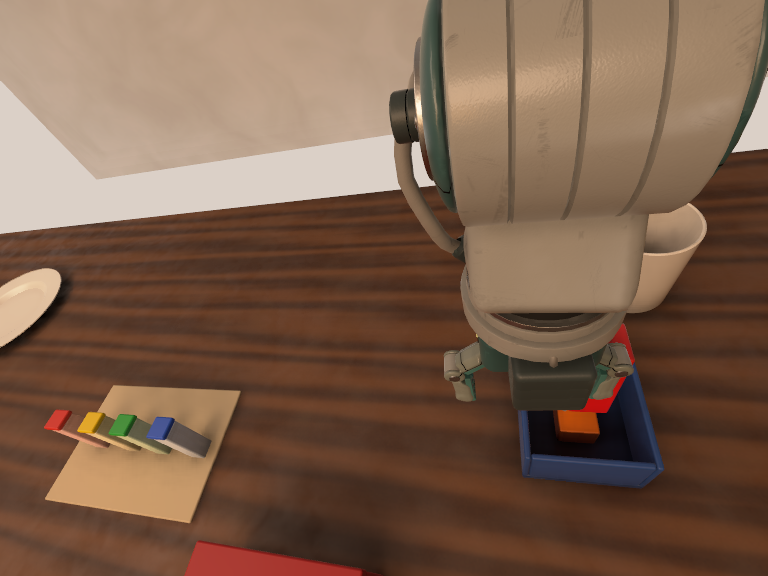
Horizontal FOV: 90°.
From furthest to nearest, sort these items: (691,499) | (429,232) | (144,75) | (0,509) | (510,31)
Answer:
(144,75) > (0,509) > (691,499) > (429,232) > (510,31)

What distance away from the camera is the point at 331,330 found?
506 mm

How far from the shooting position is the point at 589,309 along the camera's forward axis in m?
0.14

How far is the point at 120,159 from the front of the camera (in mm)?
2785

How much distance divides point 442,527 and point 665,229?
0.38m

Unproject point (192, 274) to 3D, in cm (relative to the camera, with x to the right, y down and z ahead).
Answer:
(-32.9, -2.3, 65.4)

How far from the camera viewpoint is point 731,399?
1.137ft

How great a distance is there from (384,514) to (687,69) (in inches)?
15.17

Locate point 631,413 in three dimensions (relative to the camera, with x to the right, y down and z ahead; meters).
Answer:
(0.213, 0.108, 0.327)

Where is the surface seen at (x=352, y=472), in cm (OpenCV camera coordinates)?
(-3.2, 18.7, 38.7)

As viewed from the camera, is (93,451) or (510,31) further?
(93,451)

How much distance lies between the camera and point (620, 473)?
296 millimetres

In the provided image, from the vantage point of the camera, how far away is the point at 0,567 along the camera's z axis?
41.4cm

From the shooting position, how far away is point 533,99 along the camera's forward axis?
0.260 feet

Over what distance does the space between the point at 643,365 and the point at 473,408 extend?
0.17 meters

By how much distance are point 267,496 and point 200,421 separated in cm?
13.6

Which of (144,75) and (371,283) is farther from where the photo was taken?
(144,75)

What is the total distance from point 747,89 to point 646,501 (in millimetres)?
359

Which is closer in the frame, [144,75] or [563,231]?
[563,231]

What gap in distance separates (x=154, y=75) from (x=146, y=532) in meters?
2.62

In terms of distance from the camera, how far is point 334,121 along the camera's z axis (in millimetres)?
2309

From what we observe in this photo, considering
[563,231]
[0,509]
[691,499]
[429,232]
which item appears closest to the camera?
[563,231]

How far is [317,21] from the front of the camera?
189.8 cm
